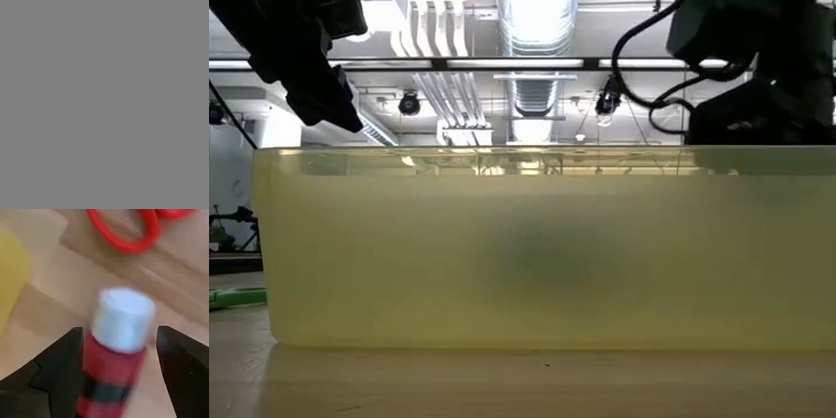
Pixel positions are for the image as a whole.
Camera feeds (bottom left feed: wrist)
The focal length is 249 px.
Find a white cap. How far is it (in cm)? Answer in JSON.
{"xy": [122, 318], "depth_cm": 12.6}
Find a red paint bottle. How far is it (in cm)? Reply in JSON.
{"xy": [107, 376], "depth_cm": 13.2}
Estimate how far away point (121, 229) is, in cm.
12.6
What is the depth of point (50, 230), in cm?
13.4
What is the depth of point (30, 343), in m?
0.162
